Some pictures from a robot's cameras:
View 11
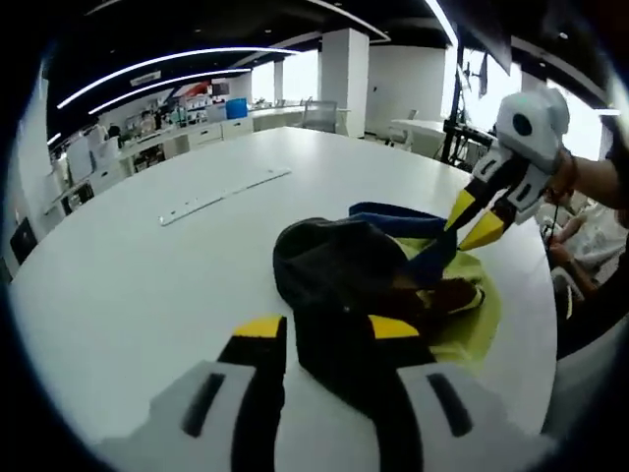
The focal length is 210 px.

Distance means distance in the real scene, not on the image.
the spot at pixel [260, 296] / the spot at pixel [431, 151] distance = 2.571 metres
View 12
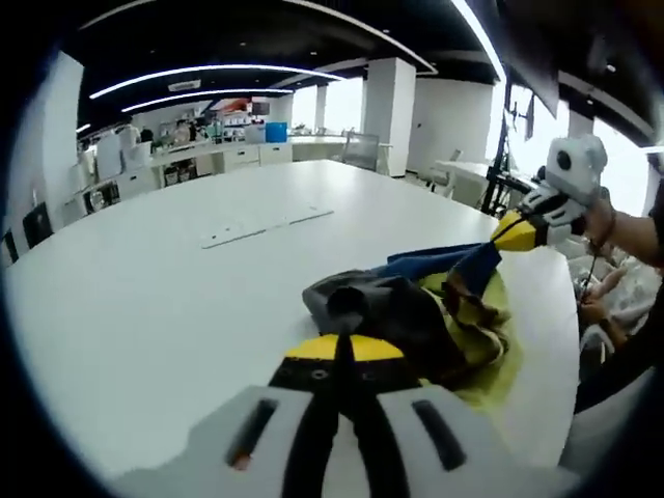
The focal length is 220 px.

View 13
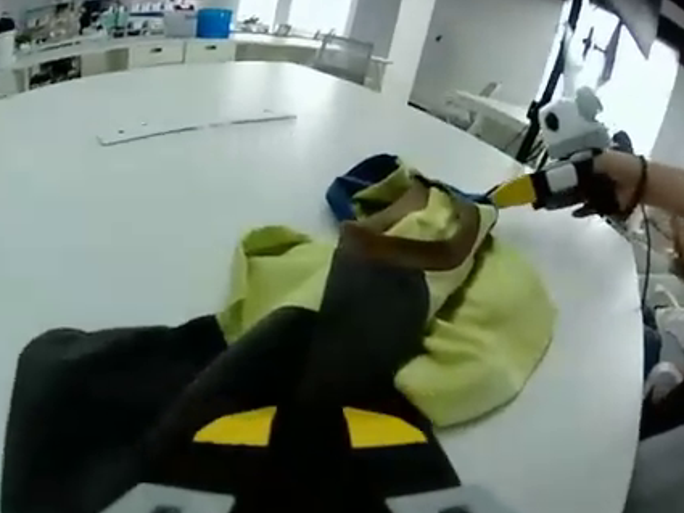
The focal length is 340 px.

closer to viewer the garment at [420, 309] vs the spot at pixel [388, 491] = the spot at pixel [388, 491]
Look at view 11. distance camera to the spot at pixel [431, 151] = 2.113 metres
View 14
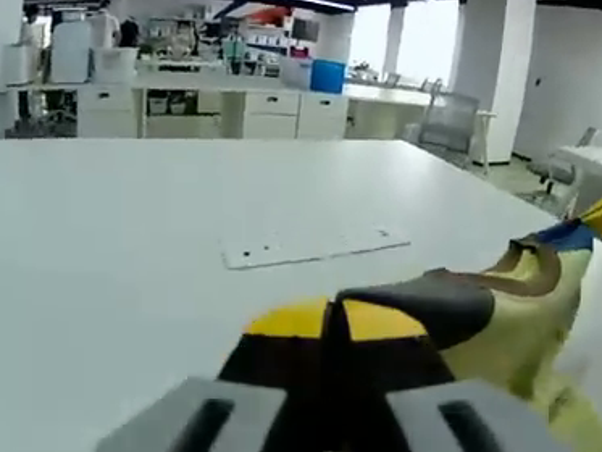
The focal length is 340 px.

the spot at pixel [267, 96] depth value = 2.262 metres
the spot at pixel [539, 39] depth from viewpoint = 3.508 metres
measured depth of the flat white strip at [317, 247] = 0.504 metres
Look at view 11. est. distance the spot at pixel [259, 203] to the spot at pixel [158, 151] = 4.900 metres
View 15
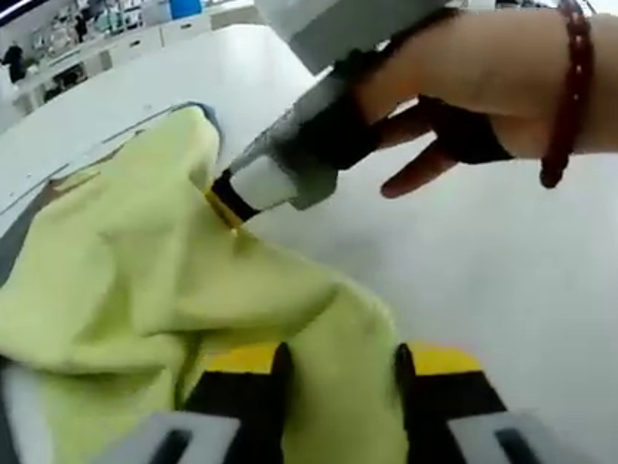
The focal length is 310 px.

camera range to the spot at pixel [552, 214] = 0.175 metres
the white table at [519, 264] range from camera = 0.151 metres
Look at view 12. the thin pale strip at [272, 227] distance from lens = 0.407 metres
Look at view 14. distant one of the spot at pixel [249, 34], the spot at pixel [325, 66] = the spot at pixel [249, 34]
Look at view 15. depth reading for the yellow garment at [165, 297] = 0.123 metres
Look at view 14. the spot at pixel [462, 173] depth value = 0.910 metres
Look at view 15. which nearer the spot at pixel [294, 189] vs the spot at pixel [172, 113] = the spot at pixel [294, 189]
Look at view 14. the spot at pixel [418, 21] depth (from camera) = 4.989 metres
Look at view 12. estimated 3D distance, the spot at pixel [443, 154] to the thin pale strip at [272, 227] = 4.845 metres
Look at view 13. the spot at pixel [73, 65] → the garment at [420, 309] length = 5.217 metres
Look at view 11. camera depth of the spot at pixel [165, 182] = 0.441 metres
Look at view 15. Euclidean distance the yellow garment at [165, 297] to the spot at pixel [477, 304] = 0.148 metres
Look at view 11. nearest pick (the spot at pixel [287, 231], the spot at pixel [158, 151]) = the spot at pixel [287, 231]
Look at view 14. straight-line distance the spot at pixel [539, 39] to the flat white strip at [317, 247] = 5.293 metres
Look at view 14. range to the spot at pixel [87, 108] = 1.794 metres
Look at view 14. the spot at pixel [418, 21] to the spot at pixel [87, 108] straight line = 5.551 metres
